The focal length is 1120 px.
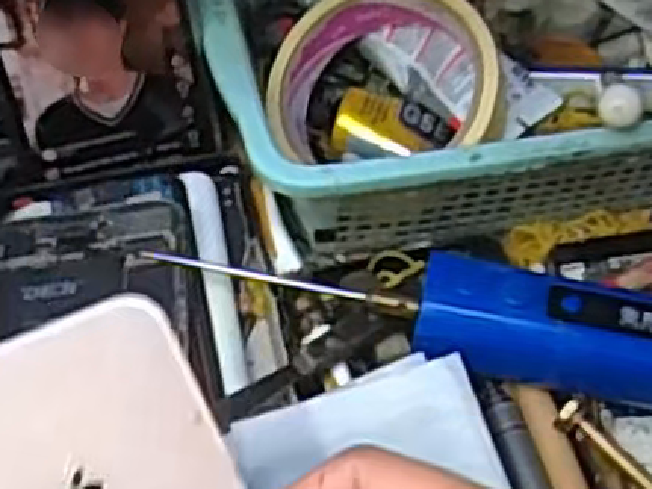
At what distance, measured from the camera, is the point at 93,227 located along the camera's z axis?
416 mm

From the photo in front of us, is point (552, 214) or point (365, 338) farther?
point (552, 214)

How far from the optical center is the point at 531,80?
45.0cm

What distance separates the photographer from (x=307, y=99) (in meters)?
0.462

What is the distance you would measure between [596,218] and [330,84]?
0.126 meters

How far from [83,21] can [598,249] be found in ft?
0.708

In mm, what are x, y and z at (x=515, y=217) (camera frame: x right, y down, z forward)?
(76, -11, 443)

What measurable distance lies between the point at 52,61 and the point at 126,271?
0.267 feet

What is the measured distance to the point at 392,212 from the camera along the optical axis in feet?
1.394

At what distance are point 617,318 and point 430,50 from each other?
5.82 inches

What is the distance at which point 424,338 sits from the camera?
374 mm

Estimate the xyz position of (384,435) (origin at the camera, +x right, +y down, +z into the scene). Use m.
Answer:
(0.019, 0.060, 0.353)

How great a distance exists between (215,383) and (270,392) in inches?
0.76

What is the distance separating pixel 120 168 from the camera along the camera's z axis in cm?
44.6

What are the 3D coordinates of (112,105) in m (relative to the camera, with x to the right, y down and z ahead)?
(-0.080, -0.052, 0.431)

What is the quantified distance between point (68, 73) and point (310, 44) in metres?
0.095

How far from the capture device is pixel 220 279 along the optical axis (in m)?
0.412

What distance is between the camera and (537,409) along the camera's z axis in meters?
0.388

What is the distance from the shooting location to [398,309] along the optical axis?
1.290ft
